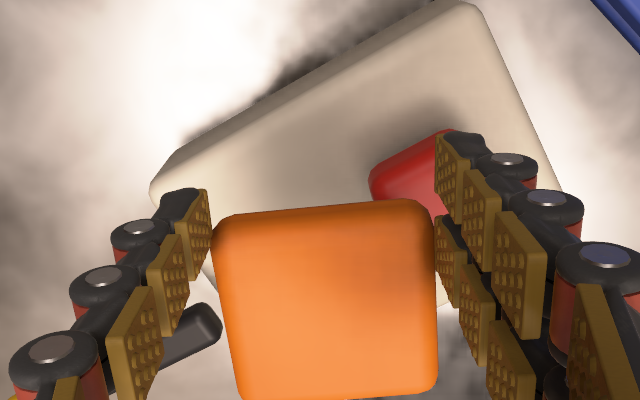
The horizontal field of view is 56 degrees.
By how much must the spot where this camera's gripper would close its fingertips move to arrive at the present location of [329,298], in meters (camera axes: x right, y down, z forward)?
(0.002, 0.021, 0.019)

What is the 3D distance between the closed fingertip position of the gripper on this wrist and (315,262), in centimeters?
1.6

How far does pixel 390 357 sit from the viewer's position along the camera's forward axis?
19.6cm

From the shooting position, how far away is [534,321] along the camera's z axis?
0.362ft

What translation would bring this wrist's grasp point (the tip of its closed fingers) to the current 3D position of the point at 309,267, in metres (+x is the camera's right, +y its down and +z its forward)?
(-0.004, 0.011, 0.014)

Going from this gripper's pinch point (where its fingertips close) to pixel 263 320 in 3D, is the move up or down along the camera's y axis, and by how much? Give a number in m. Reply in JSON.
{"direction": "down", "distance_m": 0.028}

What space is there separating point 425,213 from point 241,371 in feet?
0.261

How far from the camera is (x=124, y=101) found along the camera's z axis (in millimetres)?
300

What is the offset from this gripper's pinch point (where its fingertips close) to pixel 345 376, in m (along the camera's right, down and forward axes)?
(0.008, 0.048, 0.030)

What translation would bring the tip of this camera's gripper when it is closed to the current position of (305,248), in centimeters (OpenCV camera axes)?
(-0.5, 0.5, 1.2)

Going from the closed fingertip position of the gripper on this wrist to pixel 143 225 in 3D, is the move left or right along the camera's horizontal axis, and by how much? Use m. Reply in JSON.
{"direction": "left", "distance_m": 0.046}

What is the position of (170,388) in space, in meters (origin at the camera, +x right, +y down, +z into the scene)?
(-0.090, 0.114, 0.365)

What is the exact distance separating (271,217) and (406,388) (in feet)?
0.242

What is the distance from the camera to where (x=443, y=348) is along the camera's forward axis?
0.355 meters

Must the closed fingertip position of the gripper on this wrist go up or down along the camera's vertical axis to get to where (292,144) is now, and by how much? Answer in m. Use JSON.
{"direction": "up", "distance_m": 0.033}

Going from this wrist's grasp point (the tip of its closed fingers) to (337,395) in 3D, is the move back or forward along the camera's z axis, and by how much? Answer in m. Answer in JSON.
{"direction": "forward", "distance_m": 0.034}

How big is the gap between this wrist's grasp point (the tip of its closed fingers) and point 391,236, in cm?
2.3

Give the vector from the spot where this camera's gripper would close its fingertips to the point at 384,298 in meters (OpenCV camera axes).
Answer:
(0.019, 0.021, 0.019)

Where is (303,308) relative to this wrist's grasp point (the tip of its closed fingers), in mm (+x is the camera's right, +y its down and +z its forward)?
(-6, 24, 20)

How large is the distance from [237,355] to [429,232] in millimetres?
74
